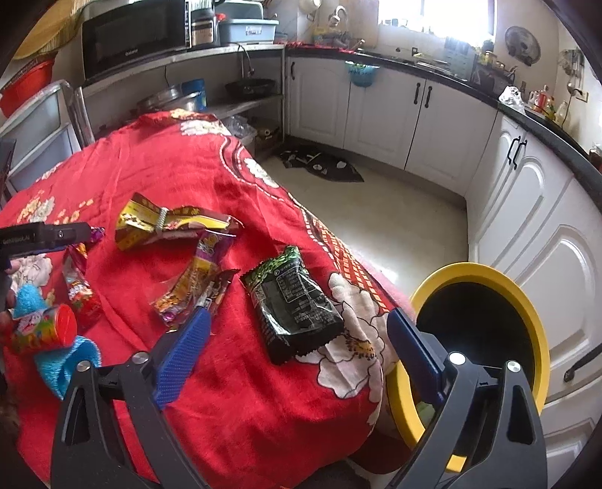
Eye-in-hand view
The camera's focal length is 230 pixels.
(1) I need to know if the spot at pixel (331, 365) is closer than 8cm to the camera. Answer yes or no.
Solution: no
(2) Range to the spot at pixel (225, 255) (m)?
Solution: 0.177m
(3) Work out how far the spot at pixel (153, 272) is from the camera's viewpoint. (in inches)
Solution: 6.7in
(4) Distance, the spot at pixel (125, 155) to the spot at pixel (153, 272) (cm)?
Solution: 33.3cm
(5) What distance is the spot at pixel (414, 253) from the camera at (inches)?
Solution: 37.0in
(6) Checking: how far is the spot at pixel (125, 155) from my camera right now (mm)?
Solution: 330mm
